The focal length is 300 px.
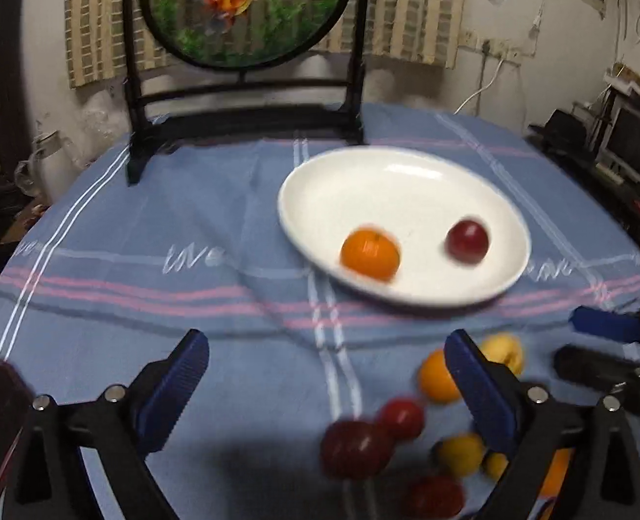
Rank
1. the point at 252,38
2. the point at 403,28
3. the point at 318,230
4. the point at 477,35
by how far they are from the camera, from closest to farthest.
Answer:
1. the point at 318,230
2. the point at 252,38
3. the point at 403,28
4. the point at 477,35

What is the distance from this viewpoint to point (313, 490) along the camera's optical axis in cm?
13.1

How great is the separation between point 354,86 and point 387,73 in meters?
0.721

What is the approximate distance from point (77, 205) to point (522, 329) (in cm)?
51.4

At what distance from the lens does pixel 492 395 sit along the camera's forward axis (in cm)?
7.3

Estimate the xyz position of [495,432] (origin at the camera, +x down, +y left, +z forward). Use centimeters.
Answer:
(5.1, -5.1, 6.6)

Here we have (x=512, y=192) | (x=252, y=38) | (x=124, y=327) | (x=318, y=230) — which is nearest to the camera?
(x=124, y=327)

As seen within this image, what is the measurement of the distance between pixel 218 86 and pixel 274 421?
0.418 meters

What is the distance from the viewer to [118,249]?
25.7cm

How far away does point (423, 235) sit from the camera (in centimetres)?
28.9

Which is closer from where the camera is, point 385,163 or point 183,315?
point 183,315

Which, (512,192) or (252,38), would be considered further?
(512,192)

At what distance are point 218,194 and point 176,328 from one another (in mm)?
178

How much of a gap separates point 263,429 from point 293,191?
0.220 m

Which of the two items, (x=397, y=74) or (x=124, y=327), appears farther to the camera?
(x=397, y=74)

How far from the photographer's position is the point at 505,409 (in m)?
0.064

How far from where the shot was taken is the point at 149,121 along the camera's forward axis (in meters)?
0.390

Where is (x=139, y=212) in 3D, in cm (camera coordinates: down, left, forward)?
(-5.4, 21.3, 30.5)

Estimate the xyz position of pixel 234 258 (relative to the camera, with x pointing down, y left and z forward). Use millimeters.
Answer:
(-1, 75, 257)

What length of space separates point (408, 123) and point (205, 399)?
54.9cm

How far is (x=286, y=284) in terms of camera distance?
0.796 feet

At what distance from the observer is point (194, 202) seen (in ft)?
1.036

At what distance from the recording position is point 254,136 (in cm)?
45.5
